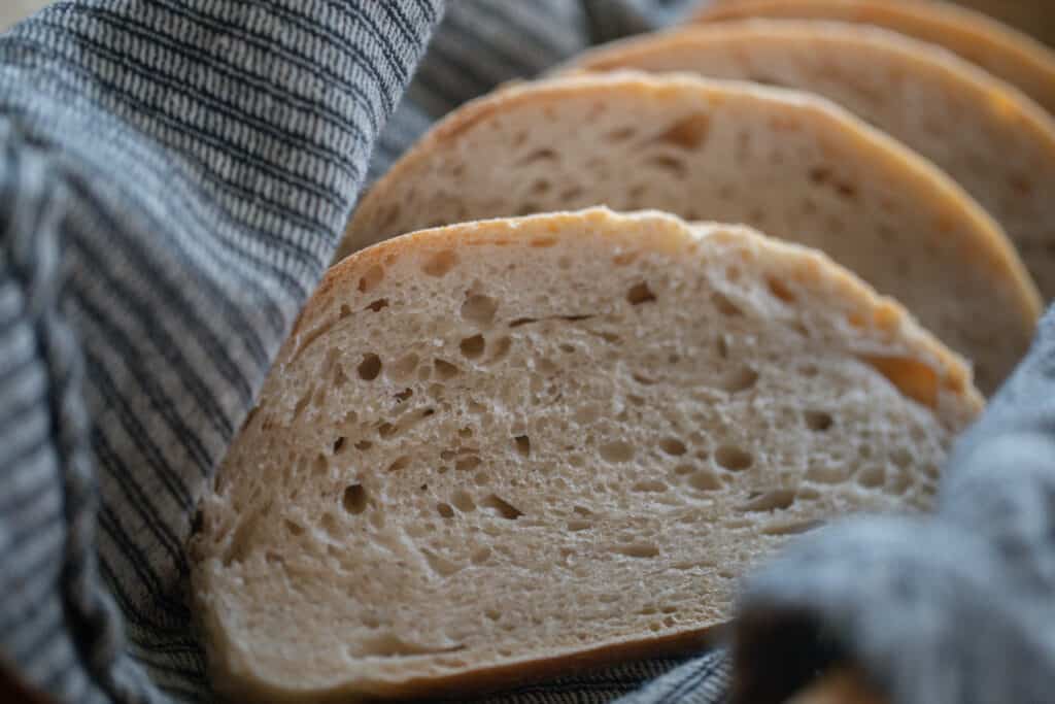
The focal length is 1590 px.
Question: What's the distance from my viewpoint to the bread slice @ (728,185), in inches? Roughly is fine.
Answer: 11 in

